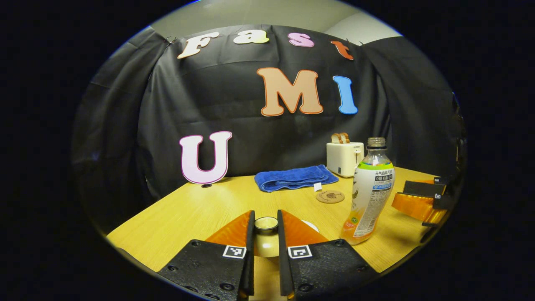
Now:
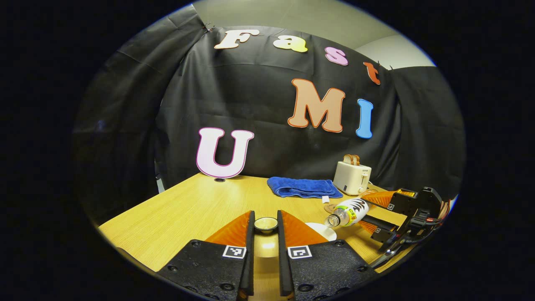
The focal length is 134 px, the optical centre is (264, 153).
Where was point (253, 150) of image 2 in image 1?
[235, 149]
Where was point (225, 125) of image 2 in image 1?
[202, 130]
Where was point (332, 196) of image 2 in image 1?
[325, 182]
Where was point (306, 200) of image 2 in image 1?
[295, 192]
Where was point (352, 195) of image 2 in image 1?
[348, 176]
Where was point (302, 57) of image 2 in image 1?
[265, 47]
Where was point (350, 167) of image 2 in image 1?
[339, 146]
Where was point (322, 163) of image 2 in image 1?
[312, 148]
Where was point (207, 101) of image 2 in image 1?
[181, 110]
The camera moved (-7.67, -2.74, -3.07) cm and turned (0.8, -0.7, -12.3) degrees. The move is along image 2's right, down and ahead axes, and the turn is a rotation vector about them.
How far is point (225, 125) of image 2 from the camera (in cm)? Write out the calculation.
Match in image 1: (202, 130)
Lens distortion: too large to triangulate
Depth by eye ≈ 68.8 cm
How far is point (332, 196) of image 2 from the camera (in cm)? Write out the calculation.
Match in image 1: (325, 182)
Lens distortion: too large to triangulate
Depth by eye ≈ 50.4 cm
